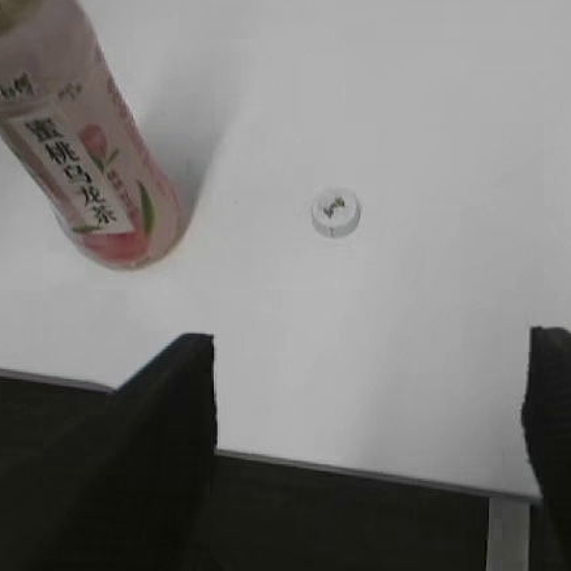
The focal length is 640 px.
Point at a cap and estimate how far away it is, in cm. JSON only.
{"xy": [335, 211], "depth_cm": 39.5}
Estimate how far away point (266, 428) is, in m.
0.340
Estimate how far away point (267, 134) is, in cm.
44.3
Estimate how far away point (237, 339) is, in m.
0.366
